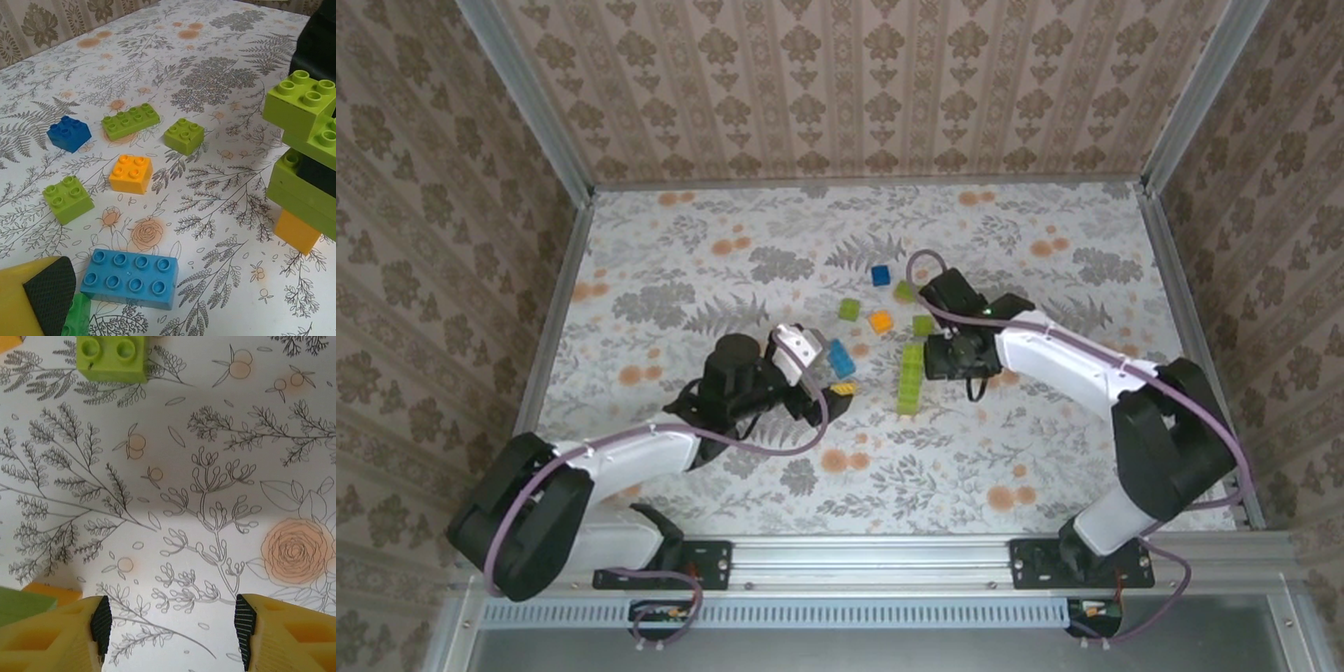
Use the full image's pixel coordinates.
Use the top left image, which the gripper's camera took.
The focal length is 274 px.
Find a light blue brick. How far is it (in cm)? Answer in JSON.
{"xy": [131, 278], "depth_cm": 18.9}
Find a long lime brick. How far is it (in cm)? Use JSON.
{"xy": [131, 121], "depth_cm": 32.1}
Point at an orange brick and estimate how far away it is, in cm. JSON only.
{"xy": [130, 174], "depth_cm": 25.1}
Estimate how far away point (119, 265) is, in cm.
19.2
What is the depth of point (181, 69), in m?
0.422
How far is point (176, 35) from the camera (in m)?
0.504
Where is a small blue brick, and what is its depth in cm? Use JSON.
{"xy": [69, 133], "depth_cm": 29.0}
